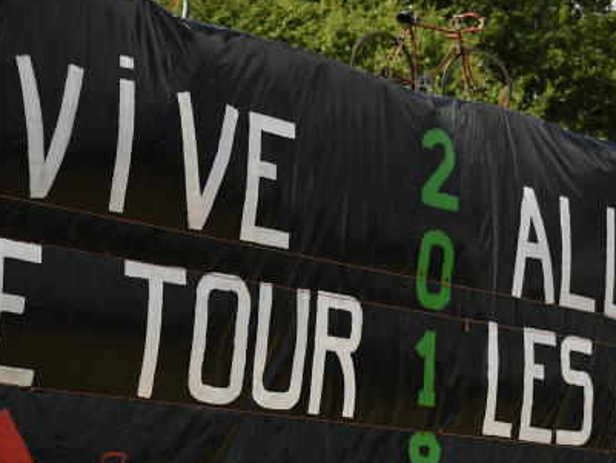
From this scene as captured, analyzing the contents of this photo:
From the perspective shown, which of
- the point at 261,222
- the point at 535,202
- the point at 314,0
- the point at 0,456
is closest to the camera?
the point at 0,456

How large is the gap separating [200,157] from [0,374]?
7.66 feet

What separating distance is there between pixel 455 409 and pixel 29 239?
4470mm

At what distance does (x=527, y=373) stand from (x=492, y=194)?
5.46ft

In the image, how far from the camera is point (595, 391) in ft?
41.6

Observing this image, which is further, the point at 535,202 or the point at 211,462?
the point at 535,202

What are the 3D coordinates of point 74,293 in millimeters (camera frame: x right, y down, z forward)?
(-1630, 428, 8920)

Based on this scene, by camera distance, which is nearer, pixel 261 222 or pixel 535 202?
pixel 261 222

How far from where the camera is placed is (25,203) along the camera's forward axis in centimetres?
873

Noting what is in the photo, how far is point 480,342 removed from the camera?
38.5 ft

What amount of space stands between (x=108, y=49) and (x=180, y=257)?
1.61 m

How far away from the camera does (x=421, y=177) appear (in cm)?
1147

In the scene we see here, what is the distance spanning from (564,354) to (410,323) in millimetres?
2037

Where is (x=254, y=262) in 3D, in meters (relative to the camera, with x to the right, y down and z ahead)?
(-0.42, 0.24, 10.08)

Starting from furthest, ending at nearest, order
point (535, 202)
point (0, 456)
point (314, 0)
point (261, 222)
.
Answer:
point (314, 0) → point (535, 202) → point (261, 222) → point (0, 456)

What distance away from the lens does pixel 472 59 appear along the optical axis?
22.5m

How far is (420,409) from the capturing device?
36.7 ft

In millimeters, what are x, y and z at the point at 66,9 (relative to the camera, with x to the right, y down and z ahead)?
(-1726, -1588, 9201)

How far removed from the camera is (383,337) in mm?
10895

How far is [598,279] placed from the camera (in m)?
12.9

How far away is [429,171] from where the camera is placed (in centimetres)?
1155

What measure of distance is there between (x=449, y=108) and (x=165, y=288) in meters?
3.74

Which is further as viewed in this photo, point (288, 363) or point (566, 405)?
point (566, 405)
